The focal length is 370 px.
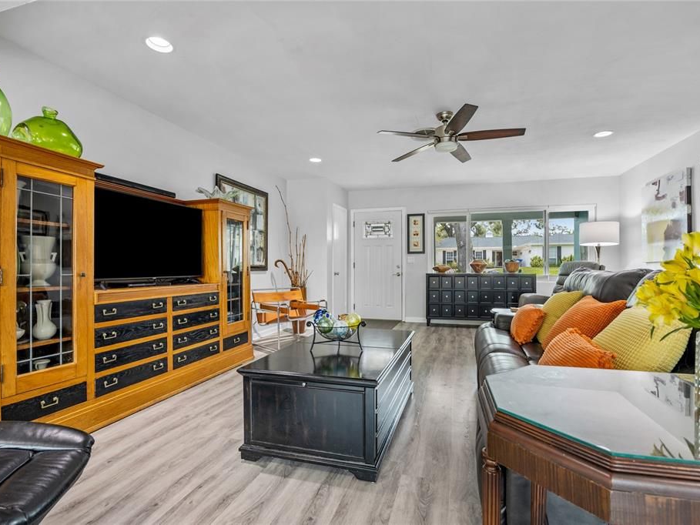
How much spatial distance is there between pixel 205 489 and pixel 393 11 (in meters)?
2.60

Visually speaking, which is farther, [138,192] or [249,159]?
[249,159]

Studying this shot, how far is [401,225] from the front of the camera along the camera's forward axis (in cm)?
691

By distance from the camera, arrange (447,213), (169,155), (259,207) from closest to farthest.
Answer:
(169,155), (259,207), (447,213)

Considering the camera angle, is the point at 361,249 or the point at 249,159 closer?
the point at 249,159

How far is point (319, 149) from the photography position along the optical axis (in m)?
4.53

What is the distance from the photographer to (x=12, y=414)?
1991 mm

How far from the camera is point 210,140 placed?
13.8 ft

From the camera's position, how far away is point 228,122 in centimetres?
365

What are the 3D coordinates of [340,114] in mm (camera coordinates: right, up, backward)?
(-82, 1362, -3436)

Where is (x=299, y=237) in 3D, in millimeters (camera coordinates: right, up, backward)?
(-827, 409, -6137)

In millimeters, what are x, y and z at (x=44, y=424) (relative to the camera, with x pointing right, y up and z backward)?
(-956, -508, -1192)

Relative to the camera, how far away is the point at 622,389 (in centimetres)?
93

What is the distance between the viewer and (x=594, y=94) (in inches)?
118

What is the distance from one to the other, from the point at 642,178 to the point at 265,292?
17.6ft

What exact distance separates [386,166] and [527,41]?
306cm

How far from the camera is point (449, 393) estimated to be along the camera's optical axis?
296 centimetres

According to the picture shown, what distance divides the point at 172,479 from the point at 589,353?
6.49 ft

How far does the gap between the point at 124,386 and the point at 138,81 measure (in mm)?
2234

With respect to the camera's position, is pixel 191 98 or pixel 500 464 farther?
pixel 191 98

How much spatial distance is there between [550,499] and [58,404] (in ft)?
8.37

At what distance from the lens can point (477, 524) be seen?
1.48 metres

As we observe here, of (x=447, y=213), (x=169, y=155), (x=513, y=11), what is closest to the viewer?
(x=513, y=11)
